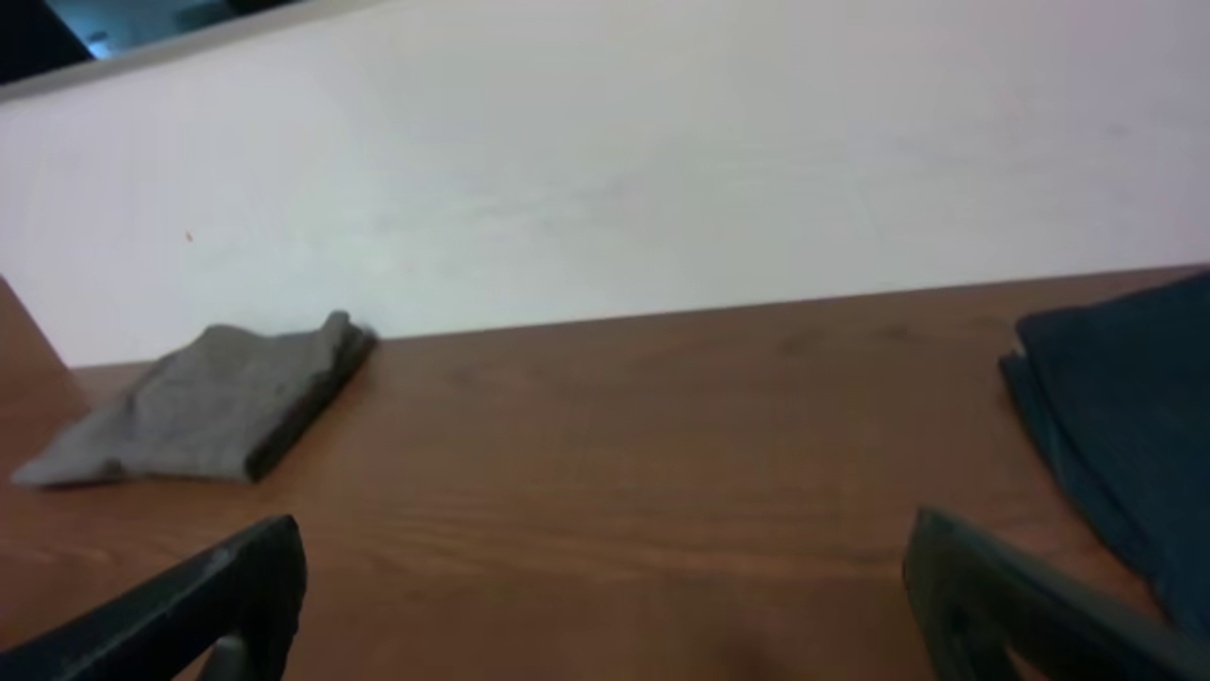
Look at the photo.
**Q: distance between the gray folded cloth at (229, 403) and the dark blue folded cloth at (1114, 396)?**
Best guess: 29.4in.

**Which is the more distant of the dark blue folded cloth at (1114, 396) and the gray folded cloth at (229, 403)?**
Looks like the gray folded cloth.

